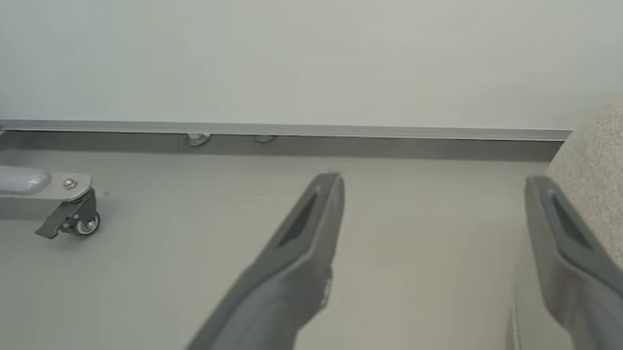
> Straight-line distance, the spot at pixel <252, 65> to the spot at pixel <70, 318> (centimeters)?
36.8 cm
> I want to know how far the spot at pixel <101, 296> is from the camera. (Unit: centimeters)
62.2 cm
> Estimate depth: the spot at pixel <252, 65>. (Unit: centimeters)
61.1 cm
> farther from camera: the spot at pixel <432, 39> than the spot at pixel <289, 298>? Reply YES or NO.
YES
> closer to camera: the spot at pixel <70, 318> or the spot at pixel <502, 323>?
the spot at pixel <502, 323>
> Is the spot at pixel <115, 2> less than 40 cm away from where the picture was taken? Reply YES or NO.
NO
